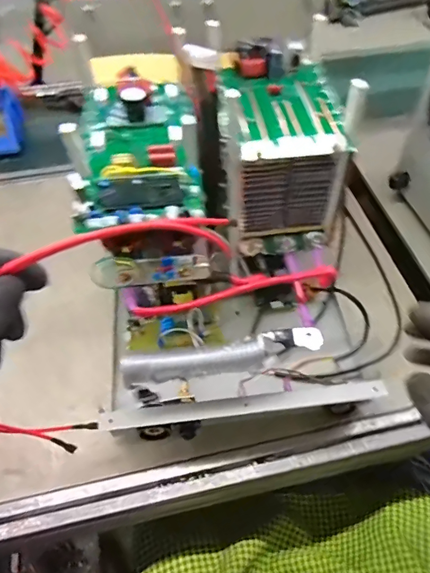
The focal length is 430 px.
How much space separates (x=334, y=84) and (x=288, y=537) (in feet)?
3.16

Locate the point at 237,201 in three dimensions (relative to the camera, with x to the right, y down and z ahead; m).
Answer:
(0.028, -0.099, 0.523)

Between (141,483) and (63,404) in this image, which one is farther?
(63,404)

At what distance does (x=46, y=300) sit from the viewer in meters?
0.67

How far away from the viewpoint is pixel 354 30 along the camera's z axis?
126.3 cm

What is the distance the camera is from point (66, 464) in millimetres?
501

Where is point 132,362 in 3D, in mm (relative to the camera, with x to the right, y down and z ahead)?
(-80, 77, 417)

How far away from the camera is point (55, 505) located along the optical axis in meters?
0.47

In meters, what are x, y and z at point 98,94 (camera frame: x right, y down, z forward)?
(-0.132, -0.217, 0.527)

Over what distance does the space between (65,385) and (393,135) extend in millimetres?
753

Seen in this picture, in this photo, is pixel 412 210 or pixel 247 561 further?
pixel 412 210

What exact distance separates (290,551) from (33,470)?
0.38 metres

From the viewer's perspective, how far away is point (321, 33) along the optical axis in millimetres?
1290

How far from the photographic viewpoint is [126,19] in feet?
1.86

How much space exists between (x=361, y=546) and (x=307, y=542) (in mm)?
91

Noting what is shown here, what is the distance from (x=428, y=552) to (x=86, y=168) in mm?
629

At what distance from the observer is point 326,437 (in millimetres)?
506

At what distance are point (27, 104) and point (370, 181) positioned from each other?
75.2cm

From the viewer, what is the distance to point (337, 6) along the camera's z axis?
1268mm

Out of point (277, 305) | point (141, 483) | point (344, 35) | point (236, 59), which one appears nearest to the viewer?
point (141, 483)

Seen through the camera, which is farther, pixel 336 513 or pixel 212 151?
pixel 336 513

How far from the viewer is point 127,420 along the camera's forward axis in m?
0.45

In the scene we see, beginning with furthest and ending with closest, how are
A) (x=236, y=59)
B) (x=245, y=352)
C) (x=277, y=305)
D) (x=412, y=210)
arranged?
(x=412, y=210), (x=277, y=305), (x=236, y=59), (x=245, y=352)
